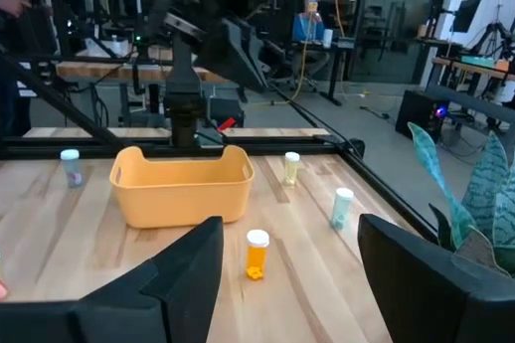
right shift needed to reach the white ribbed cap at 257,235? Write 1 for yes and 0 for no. 0
